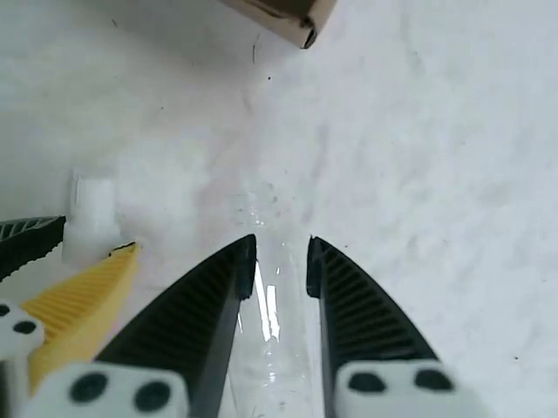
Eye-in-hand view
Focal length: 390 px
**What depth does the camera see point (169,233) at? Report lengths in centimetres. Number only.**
17.9

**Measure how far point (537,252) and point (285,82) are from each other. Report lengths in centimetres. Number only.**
13.9

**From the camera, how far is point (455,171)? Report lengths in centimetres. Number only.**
17.7

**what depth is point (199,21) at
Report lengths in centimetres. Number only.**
16.2

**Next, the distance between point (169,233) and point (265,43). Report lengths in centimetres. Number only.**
9.3

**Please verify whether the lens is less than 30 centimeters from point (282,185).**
Yes.

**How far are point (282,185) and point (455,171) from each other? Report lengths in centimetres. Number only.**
7.8

